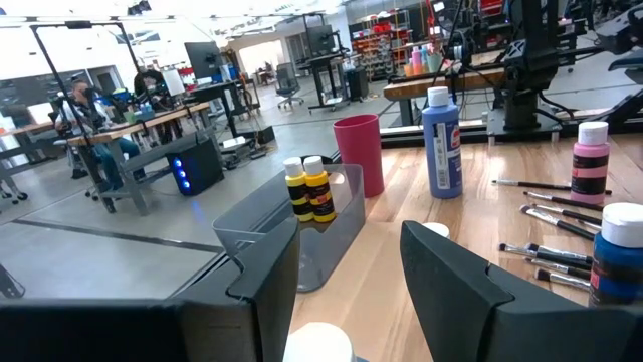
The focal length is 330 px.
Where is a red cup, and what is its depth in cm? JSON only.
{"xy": [356, 129], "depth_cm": 50.8}
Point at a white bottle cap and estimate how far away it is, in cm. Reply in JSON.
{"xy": [438, 92], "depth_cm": 45.8}
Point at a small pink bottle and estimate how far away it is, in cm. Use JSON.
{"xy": [593, 146], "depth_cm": 37.8}
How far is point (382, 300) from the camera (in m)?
0.33
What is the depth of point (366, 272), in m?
0.38
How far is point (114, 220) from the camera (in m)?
3.19
